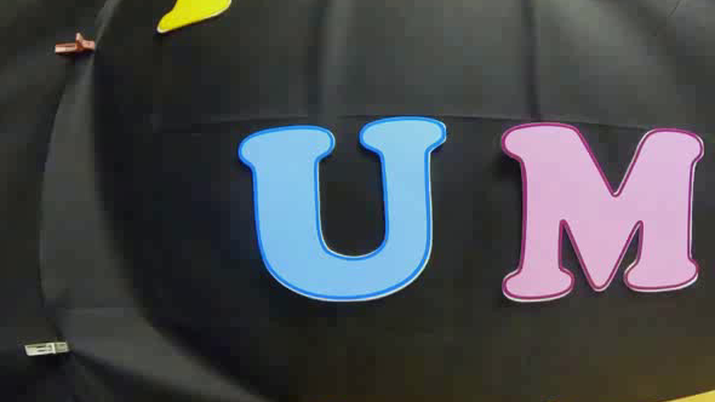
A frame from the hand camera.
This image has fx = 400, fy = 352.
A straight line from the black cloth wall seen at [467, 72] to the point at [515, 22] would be 14.4 centimeters long.
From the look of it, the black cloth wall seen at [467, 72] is 57.4 centimeters from the camera.
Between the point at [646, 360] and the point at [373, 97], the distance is 70.8 centimeters.
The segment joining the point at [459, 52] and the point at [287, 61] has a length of 28.9 centimeters.
